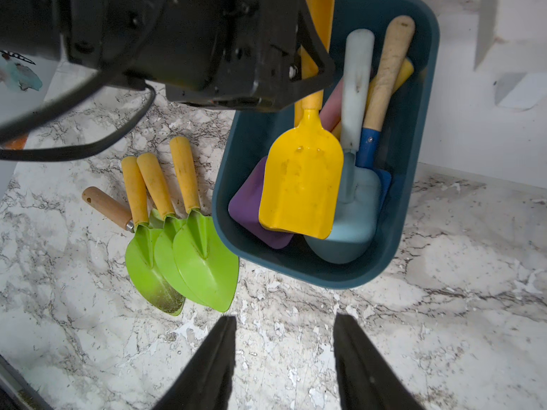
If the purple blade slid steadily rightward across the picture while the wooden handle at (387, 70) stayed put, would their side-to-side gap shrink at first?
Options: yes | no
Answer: yes
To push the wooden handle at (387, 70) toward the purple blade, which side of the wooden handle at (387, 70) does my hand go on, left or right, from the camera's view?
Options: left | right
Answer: right
